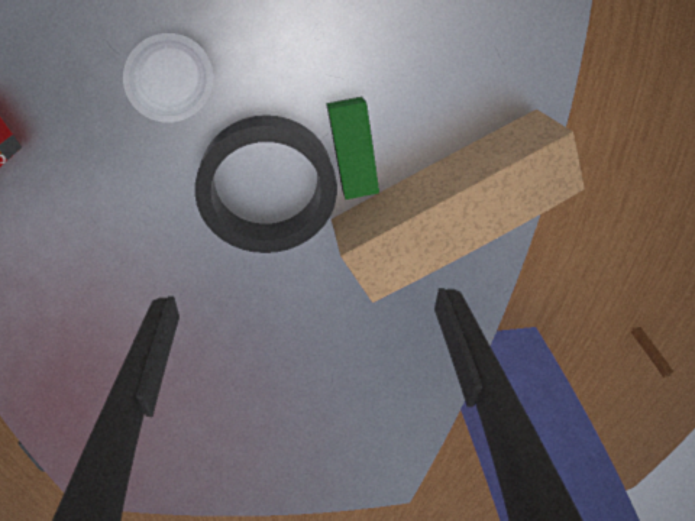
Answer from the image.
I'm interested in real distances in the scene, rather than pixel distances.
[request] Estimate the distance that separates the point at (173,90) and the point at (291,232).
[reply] 5 in.
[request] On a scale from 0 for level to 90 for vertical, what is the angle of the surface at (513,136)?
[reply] 90 deg.
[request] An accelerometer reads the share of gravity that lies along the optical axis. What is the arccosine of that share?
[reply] 37 deg.
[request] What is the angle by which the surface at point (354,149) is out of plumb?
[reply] 90 deg.
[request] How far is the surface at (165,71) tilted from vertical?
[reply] 90 deg.
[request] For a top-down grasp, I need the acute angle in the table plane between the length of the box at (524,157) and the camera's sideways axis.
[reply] 28 deg.
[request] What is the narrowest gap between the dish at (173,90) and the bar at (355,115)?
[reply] 3 in.
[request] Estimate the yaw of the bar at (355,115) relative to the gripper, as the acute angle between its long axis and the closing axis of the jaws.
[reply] 80 deg.
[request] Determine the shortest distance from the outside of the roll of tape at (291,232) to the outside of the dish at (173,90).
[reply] 1 in.
